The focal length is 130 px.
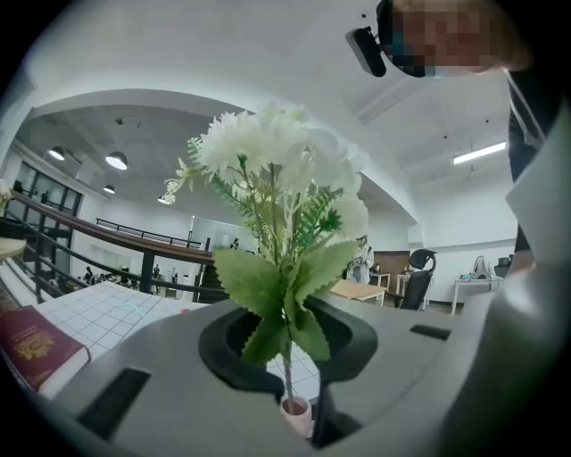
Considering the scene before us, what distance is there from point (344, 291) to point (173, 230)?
19.987 ft

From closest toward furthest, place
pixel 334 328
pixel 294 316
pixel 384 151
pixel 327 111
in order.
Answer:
1. pixel 334 328
2. pixel 294 316
3. pixel 327 111
4. pixel 384 151

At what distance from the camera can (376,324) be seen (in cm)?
5.2

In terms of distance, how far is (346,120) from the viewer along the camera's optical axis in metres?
1.621

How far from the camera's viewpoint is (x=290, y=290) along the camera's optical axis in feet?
0.289

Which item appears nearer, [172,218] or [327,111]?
[327,111]

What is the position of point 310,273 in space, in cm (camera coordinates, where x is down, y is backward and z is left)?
(3.0, -8.3, -1.6)

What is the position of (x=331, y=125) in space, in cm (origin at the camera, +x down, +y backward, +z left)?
(-133.1, -145.8, -61.1)

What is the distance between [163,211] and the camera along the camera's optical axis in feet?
14.394

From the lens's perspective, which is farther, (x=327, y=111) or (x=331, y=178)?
(x=327, y=111)

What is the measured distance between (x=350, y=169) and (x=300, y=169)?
0.130ft

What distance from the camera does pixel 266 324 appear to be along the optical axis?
0.261 ft

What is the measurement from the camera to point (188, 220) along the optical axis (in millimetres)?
4882

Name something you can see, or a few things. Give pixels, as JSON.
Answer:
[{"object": "flowers", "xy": [276, 169]}]

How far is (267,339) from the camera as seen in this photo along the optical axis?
78mm

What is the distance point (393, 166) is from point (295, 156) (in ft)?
10.764

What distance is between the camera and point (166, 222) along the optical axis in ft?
14.464

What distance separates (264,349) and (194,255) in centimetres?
79.0
